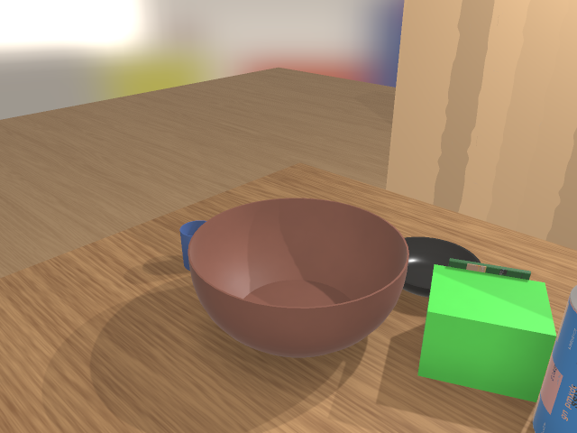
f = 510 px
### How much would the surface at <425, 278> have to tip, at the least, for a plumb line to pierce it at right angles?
0 deg

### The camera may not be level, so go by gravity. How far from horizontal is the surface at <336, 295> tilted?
1 deg

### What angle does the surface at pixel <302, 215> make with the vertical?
5 deg

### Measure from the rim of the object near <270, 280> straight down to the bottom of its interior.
0.08 m

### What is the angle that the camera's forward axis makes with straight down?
64 deg

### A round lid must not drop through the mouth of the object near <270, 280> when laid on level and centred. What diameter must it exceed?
0.19 m

